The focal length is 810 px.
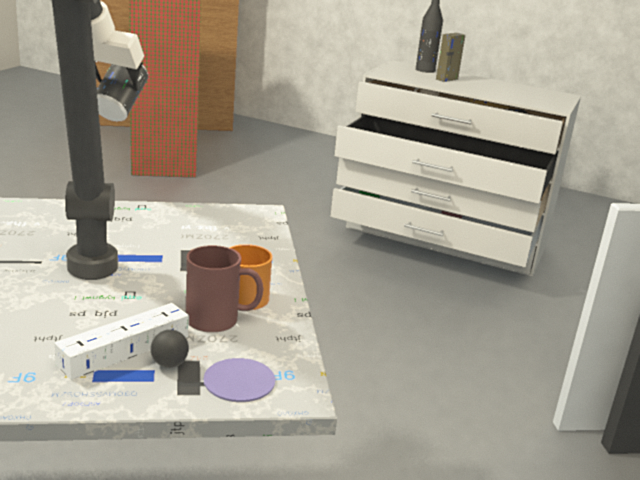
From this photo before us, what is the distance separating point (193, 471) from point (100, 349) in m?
0.82

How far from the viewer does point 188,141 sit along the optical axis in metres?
3.33

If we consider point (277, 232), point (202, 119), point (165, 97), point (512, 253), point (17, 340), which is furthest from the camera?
point (202, 119)

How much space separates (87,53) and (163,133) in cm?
223.0

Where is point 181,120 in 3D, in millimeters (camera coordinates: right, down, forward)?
(-564, -487, 3289)

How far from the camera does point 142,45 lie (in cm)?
313.6

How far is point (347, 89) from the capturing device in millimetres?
3969

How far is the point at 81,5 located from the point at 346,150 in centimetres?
170.3

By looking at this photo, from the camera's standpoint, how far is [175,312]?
3.864 ft

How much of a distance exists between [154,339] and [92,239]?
27.9 centimetres

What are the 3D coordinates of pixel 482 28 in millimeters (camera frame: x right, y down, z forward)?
(725, -944, 3602)

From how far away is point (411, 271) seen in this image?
9.211 feet

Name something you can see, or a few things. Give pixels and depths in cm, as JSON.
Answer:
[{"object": "mug", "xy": [216, 288], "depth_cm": 117.5}, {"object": "can", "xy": [118, 92], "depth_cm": 152.9}]

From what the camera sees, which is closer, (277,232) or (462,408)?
(277,232)

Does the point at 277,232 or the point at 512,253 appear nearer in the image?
the point at 277,232

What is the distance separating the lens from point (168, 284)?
1.33 m

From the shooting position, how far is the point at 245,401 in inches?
41.82

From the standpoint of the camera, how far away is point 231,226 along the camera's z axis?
155.0cm
